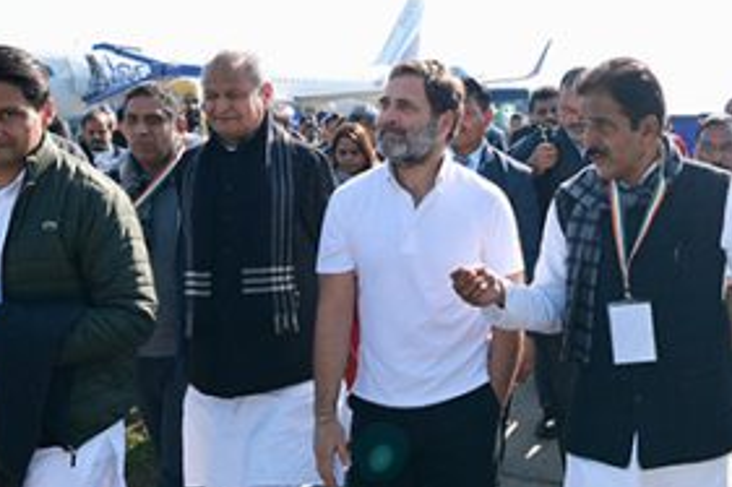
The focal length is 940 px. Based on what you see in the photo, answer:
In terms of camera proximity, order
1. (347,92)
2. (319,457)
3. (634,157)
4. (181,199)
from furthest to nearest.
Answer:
(347,92) → (181,199) → (319,457) → (634,157)

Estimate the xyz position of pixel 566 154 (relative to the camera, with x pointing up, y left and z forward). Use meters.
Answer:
(0.57, -1.27, 5.88)

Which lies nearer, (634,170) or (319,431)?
(634,170)

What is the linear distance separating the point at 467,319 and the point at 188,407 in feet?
4.14

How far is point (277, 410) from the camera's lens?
3.51 meters

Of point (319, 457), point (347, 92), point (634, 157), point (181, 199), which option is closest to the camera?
point (634, 157)

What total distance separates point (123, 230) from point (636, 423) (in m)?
1.59

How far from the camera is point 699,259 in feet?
8.01

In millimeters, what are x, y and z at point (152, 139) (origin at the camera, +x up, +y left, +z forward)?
(427, 853, 4260)

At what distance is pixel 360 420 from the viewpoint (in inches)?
121

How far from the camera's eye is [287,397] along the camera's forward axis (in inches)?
139

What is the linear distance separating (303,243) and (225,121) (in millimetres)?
503

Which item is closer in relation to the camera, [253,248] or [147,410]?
[253,248]

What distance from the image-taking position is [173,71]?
115 ft

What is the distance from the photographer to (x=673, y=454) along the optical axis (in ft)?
7.75

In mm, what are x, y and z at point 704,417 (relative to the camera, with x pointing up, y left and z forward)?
(-472, -908, 2389)

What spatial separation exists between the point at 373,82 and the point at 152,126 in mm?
49367

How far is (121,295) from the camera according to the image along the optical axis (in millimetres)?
2883

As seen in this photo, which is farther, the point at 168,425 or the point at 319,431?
the point at 168,425

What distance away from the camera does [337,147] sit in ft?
20.1

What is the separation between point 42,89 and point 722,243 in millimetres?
2026

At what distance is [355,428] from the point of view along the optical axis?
3066 mm

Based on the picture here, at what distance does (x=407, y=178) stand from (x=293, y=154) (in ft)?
2.37
